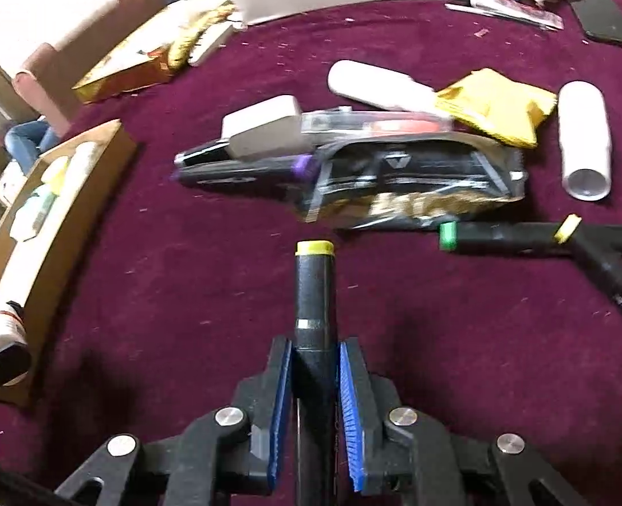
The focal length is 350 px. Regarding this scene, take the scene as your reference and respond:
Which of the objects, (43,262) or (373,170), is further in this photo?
(43,262)

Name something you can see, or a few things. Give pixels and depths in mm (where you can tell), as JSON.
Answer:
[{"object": "white tube", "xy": [585, 137], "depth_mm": 144}, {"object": "phone", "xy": [608, 22]}]

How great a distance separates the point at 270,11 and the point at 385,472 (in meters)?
0.51

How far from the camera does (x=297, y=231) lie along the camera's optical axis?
0.21m

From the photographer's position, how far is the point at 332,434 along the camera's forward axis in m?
0.10

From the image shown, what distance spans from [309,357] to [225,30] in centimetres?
46.6

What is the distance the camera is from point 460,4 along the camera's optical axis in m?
0.30

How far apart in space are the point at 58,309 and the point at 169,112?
0.24 meters

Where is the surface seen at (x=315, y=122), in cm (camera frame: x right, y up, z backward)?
(0.3, 8.1, -21.1)

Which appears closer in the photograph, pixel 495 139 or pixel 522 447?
pixel 522 447

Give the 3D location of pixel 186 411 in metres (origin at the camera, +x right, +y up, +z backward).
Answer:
(-0.067, -0.085, -0.169)

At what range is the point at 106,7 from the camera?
3.590 ft

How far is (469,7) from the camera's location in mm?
291

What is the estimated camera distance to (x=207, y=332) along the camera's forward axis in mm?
192

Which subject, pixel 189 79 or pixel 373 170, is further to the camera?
pixel 189 79

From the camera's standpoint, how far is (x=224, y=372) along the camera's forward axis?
175 millimetres

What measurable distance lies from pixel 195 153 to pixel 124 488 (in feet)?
0.83

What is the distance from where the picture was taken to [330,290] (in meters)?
0.12
